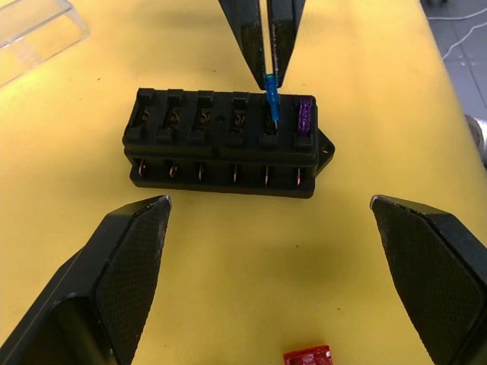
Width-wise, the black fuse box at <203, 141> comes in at 5 centimetres.
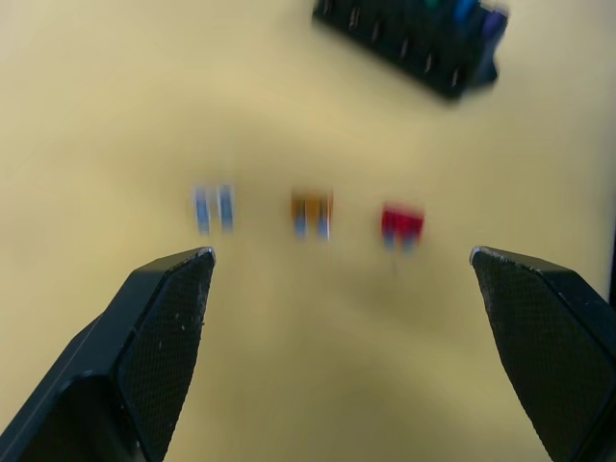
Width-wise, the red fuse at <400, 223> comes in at 2 centimetres.
